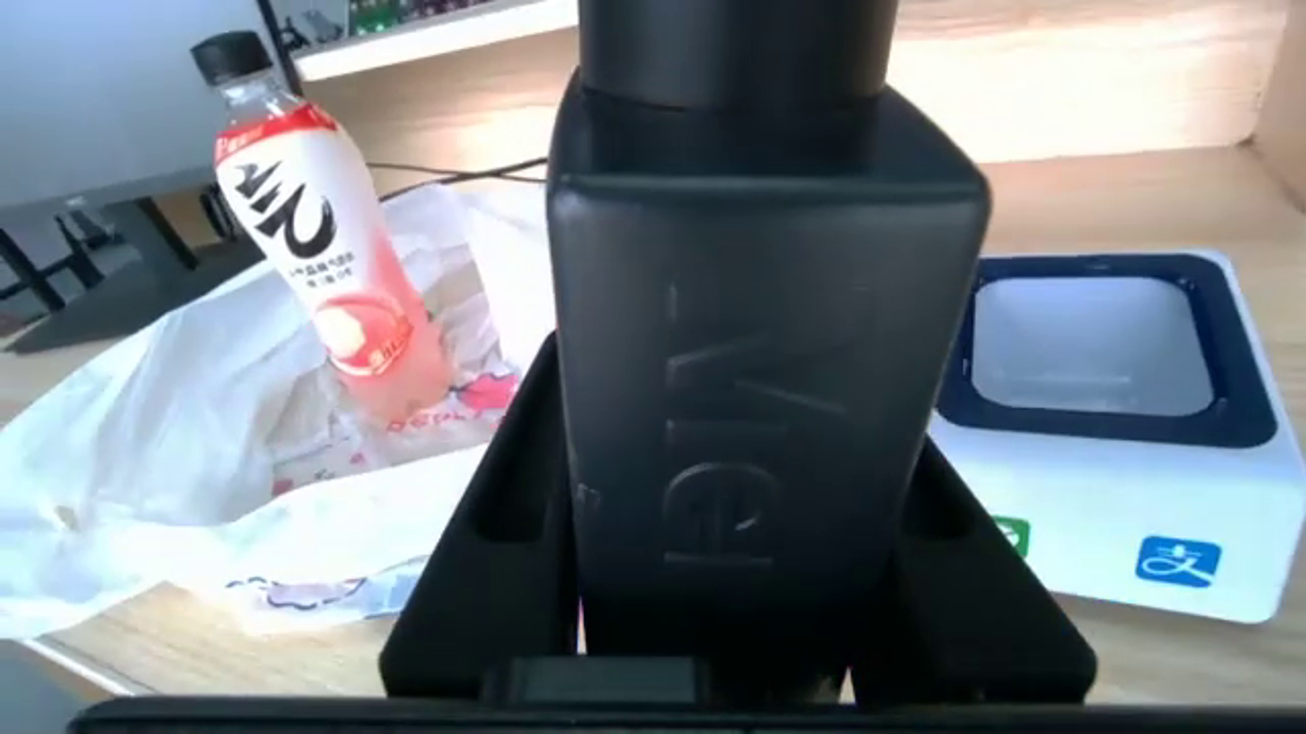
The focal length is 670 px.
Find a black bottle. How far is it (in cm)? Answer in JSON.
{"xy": [768, 202], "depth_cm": 5.3}
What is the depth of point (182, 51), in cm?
57.3
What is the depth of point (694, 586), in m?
0.078
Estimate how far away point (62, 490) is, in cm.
32.0
